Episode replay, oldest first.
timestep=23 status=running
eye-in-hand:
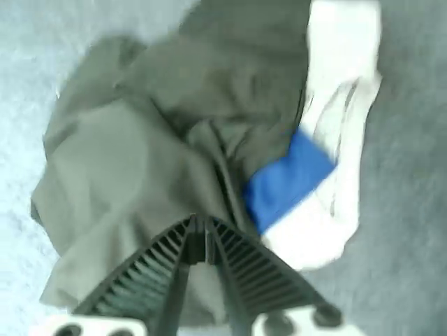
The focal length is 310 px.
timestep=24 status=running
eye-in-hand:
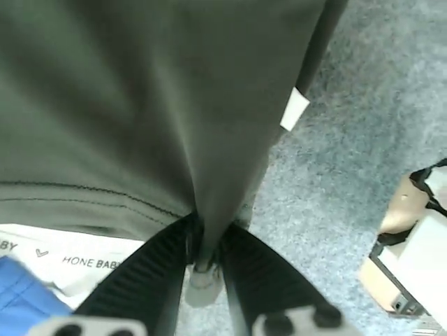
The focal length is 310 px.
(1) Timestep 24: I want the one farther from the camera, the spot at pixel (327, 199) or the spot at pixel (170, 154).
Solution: the spot at pixel (327, 199)
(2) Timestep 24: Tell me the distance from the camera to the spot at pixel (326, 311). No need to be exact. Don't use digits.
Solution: three inches
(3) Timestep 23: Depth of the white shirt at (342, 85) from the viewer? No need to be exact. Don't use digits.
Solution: ten inches
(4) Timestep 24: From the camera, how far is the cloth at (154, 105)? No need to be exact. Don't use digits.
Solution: five inches
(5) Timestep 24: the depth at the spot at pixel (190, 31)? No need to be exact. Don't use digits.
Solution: five inches
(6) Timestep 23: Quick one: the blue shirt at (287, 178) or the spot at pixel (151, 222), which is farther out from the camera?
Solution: the blue shirt at (287, 178)
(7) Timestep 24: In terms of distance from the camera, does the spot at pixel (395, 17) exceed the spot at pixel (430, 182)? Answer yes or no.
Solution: no
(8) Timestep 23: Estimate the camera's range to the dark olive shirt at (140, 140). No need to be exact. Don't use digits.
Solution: nine inches
